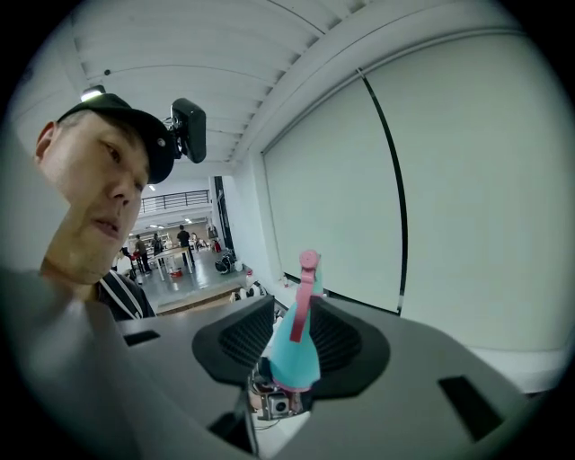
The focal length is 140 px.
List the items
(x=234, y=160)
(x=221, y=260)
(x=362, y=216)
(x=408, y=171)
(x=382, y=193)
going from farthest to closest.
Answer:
(x=221, y=260), (x=234, y=160), (x=362, y=216), (x=382, y=193), (x=408, y=171)

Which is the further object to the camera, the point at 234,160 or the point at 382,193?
the point at 234,160

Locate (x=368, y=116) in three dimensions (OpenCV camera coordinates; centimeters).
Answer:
(59.4, -89.5, 77.1)

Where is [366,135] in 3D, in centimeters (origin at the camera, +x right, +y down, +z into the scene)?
(57.7, -75.5, 84.2)

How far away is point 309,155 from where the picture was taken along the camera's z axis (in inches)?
53.13

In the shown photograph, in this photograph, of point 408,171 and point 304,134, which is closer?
point 408,171

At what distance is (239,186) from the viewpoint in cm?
270.3

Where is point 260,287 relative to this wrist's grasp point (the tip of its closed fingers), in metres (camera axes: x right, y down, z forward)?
(-0.543, 0.929, 2.200)

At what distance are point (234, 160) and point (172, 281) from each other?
359.9 centimetres

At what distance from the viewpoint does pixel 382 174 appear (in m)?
0.839

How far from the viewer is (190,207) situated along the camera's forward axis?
230.92 inches

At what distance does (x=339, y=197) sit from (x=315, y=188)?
30.5 centimetres

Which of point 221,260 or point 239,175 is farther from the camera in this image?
point 221,260

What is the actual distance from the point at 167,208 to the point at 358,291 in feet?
26.317

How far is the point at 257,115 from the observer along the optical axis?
1463 mm

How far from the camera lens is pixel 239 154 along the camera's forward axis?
7.390 ft

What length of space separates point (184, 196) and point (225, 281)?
217.50 inches

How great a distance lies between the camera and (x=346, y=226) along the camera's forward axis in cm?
119.0

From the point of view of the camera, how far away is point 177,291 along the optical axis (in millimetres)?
2489

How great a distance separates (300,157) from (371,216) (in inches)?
40.44

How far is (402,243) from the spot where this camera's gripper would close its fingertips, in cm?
107.6

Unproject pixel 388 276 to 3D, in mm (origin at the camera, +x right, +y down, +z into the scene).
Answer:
(787, 357, 939)

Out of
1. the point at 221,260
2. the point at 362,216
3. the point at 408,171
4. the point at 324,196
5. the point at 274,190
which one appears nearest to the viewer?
the point at 408,171

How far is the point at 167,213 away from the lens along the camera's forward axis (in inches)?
206.87

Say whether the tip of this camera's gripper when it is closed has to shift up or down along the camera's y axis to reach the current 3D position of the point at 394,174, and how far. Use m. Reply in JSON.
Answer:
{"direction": "up", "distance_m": 0.453}

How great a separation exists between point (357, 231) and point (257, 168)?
6.028 ft

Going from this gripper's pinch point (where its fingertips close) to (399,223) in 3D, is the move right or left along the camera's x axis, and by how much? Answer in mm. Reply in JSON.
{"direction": "right", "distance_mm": 769}
